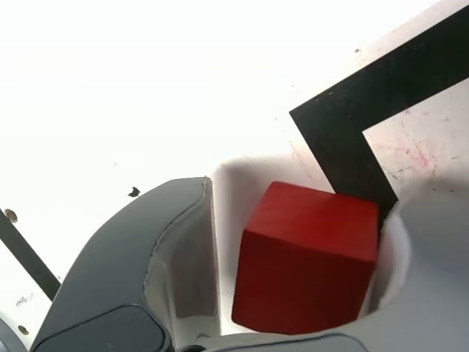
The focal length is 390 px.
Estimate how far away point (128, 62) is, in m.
0.152
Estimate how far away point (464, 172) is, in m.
0.125
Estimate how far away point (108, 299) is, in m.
0.078
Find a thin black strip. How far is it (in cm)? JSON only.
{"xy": [22, 248], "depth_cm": 23.3}
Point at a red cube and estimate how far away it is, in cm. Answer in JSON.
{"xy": [306, 260], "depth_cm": 11.3}
